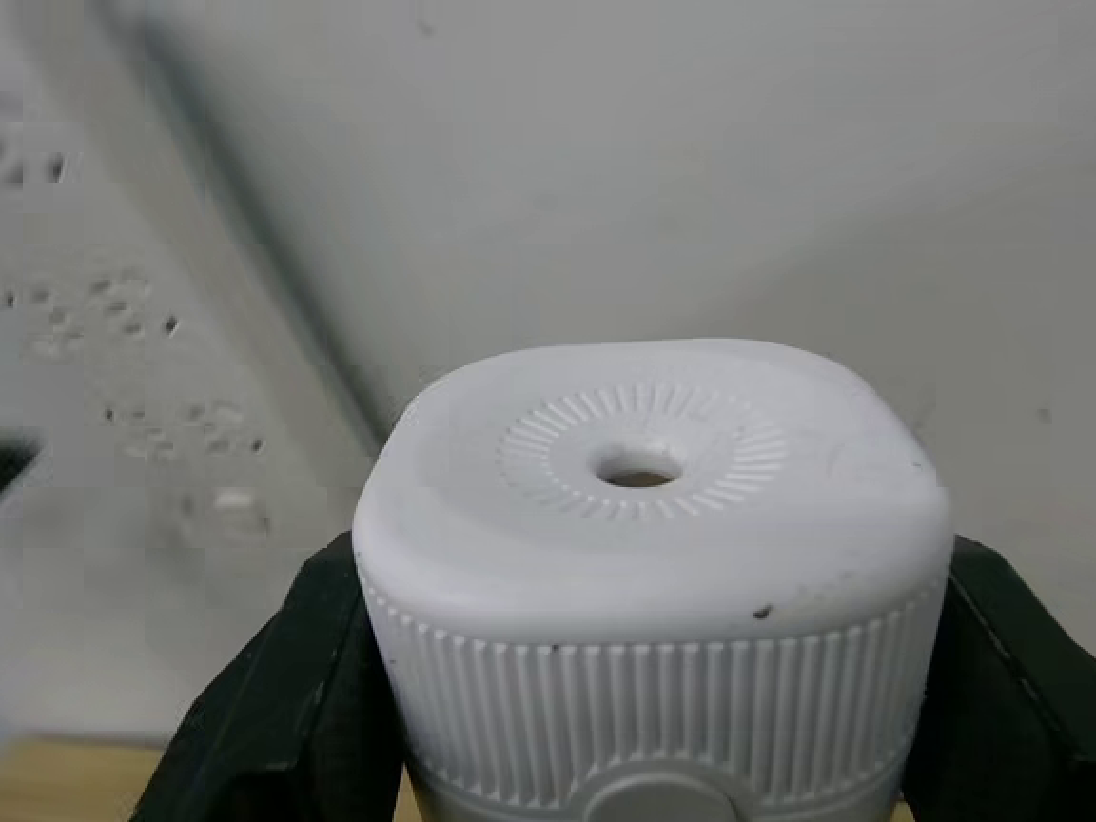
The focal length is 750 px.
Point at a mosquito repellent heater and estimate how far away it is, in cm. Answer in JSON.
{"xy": [653, 562], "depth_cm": 5.8}
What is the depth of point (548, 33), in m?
0.157
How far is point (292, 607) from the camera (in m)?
0.071
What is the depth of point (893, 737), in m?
0.067
